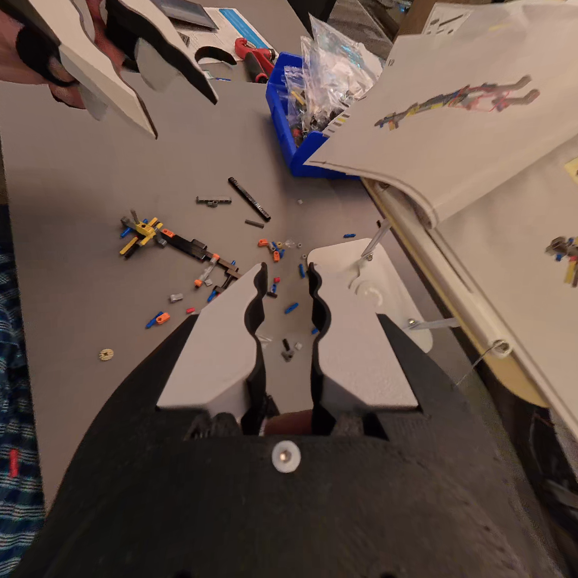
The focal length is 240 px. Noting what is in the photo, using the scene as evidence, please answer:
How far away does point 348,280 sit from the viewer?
1.357 feet

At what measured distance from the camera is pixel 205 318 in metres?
0.091

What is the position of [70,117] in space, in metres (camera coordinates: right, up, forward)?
(-0.345, 0.271, 0.383)

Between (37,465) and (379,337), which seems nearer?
(379,337)

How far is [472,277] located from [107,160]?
0.511 metres

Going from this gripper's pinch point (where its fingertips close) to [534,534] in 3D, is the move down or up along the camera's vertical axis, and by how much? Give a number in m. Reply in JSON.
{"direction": "down", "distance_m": 0.355}

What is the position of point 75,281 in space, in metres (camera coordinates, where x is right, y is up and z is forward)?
(-0.260, 0.009, 0.296)

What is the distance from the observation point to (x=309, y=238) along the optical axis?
0.430 meters

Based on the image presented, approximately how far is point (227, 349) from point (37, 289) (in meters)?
0.340

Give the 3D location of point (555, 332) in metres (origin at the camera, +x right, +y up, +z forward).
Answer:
(0.226, -0.037, 0.206)

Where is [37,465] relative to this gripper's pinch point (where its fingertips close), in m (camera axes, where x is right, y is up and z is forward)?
(-0.253, -0.191, 0.091)

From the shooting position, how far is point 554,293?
20.7cm

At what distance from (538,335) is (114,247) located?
47.5cm

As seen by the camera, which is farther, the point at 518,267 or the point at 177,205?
the point at 177,205

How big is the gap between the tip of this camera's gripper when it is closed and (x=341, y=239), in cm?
32.3

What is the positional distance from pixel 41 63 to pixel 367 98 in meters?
0.314

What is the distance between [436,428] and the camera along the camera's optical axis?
0.058 m

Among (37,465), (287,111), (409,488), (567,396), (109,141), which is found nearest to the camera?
(409,488)

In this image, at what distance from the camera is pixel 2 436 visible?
0.748 ft

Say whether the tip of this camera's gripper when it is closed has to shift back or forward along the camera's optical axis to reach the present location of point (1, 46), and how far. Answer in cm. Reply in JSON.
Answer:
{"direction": "forward", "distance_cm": 4.1}

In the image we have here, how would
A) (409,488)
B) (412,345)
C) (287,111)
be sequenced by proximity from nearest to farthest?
(409,488) < (412,345) < (287,111)

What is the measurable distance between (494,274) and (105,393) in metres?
0.410

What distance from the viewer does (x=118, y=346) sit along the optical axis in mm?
283

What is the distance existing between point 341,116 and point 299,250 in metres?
0.195

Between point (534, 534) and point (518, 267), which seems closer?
point (518, 267)

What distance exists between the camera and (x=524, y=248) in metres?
0.216

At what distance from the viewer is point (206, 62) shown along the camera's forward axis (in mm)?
561
